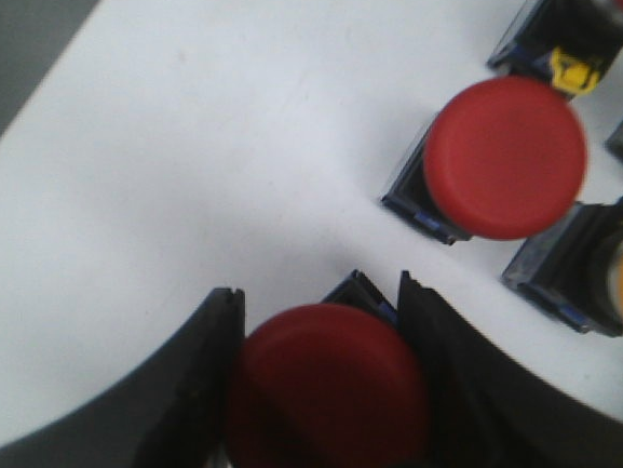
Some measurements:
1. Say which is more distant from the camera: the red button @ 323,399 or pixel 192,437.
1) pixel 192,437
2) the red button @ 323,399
2)
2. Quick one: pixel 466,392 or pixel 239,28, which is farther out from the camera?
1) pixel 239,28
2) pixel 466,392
1)
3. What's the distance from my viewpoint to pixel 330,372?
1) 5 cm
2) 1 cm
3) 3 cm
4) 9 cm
4)
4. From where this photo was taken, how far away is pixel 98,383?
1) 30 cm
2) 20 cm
2)
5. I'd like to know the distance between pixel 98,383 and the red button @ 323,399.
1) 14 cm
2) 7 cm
1)
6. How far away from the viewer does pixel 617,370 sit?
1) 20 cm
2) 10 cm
1)
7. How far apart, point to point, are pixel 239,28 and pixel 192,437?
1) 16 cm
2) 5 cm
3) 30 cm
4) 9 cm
1)
